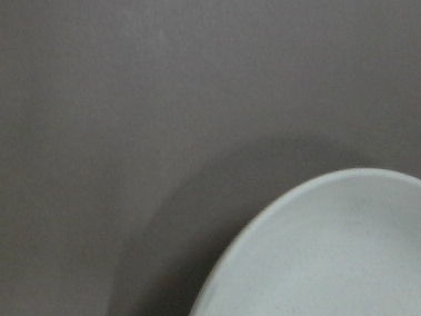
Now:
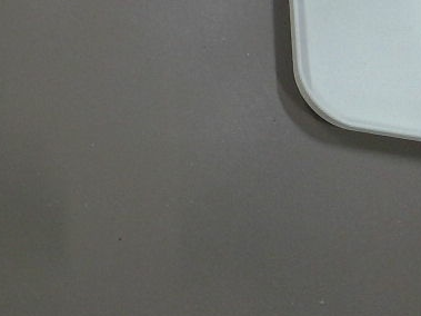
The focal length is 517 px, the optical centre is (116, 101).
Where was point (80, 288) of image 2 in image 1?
out of view
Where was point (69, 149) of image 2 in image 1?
out of view
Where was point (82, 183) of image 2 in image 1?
out of view
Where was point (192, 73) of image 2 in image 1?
out of view
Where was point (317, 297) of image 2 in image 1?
out of view
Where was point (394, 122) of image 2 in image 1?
out of view
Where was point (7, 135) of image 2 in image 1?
out of view
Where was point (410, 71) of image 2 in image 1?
out of view
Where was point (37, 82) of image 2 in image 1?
out of view
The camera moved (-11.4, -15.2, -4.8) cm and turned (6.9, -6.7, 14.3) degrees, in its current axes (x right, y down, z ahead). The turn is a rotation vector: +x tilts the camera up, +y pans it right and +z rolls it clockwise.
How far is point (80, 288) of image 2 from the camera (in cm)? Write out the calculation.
In image 1: out of view, so can't triangulate
Depth by eye ≈ 24.6 cm
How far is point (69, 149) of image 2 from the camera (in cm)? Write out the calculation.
In image 1: out of view, so can't triangulate
Depth by eye ≈ 27.2 cm
